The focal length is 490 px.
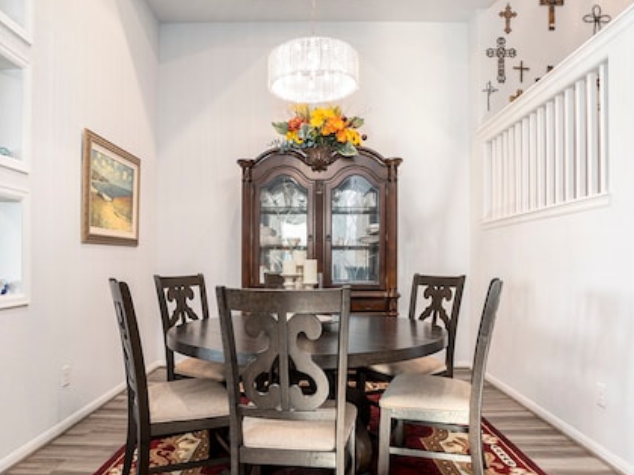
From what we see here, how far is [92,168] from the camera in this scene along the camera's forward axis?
321cm

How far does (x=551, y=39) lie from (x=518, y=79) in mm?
448

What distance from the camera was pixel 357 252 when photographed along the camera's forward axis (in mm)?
4016

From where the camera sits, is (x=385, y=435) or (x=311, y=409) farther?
(x=385, y=435)

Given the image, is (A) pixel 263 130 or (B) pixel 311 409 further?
(A) pixel 263 130

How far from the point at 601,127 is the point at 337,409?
6.78ft

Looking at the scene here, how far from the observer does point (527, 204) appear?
3.46 metres

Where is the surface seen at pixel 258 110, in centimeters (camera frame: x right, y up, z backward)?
(-53, 113, -452)

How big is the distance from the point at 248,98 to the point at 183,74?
63 cm

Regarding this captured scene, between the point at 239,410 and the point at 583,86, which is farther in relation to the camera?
the point at 583,86

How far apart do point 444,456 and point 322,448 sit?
0.64m

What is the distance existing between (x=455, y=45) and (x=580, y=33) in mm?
1033

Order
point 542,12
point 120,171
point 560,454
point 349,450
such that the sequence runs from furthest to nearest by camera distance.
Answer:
point 542,12 → point 120,171 → point 560,454 → point 349,450

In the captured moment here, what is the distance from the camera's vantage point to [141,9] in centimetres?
410

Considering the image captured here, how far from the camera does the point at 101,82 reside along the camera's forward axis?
3405 mm

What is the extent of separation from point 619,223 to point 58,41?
10.2 feet

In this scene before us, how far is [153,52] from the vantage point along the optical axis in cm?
439

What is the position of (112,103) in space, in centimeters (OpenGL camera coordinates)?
(-147, 96, -357)

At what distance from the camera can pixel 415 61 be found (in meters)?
4.55

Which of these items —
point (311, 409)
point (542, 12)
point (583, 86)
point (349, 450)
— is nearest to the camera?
point (311, 409)

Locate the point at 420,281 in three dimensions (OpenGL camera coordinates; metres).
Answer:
(0.63, -0.27, -3.01)

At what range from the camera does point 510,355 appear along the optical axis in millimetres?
3539

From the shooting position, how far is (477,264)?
424 centimetres
